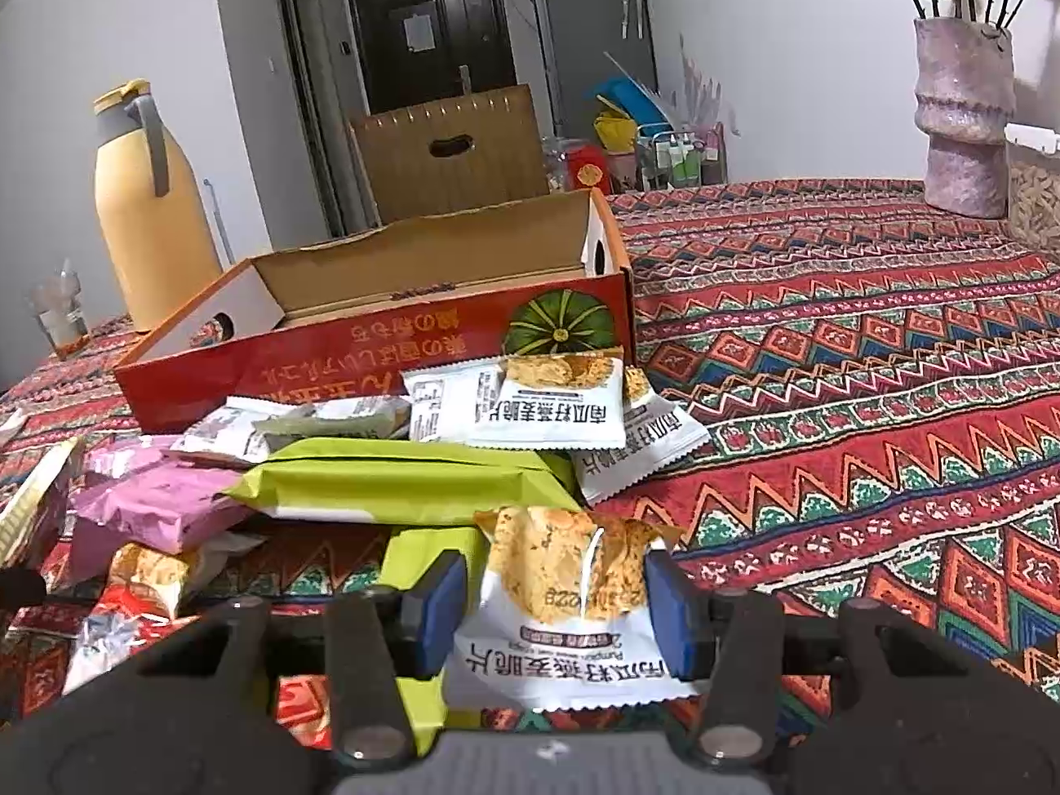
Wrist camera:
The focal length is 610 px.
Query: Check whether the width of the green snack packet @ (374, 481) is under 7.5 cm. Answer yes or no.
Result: yes
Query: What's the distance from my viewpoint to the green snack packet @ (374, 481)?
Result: 22.2 cm
